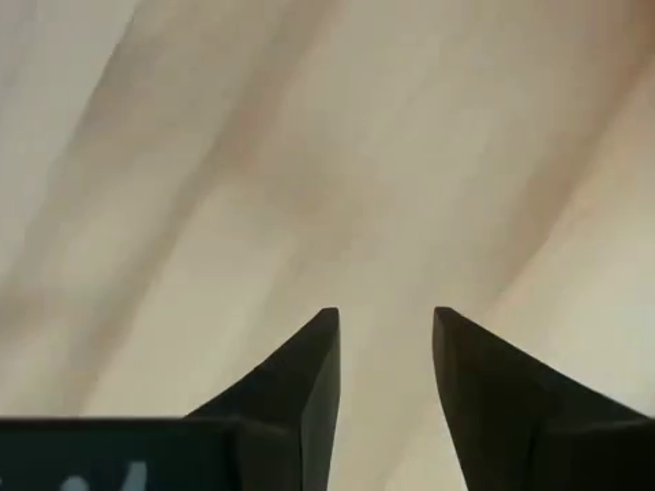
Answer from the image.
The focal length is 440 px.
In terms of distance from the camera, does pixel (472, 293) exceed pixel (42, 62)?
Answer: Yes.
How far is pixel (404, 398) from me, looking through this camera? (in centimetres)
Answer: ~19.6 centimetres.
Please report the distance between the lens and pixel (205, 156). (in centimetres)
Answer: ~16.9 centimetres.
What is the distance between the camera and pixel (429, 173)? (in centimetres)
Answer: ~17.9 centimetres.
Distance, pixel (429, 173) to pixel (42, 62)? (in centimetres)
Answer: ~14.7 centimetres.
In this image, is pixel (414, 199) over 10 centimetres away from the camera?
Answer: Yes.
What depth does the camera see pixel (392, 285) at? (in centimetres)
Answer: ~18.6 centimetres.
